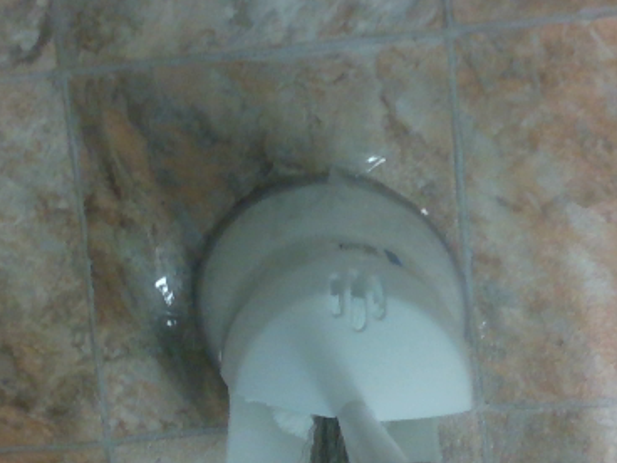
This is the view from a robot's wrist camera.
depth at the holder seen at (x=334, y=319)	0.358 m
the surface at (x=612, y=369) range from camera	0.531 m
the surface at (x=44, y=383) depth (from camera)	0.530 m
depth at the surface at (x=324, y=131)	0.516 m
